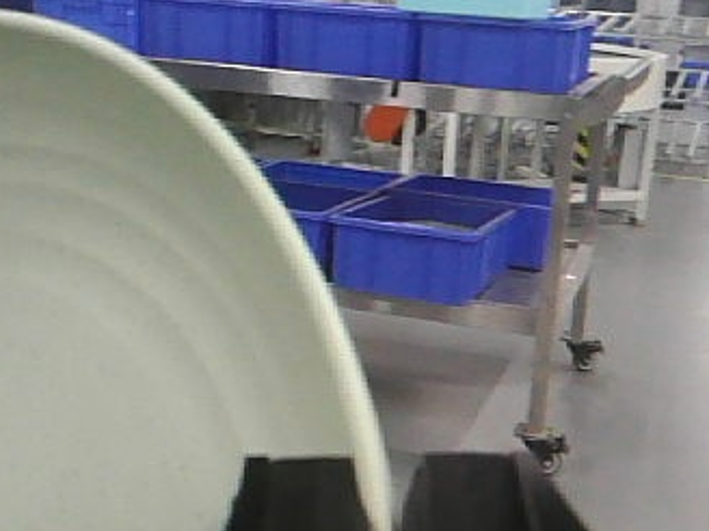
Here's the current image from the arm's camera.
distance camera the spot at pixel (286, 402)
It's 14.4 centimeters away.
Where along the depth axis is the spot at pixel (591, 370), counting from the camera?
The spot at pixel (591, 370) sits about 307.1 centimeters away.
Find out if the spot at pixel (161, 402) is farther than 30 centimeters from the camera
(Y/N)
N
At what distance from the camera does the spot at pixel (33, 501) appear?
The camera is 16.4 centimeters from the spot at pixel (33, 501).
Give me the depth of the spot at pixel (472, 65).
Roughly 204.8 centimeters.
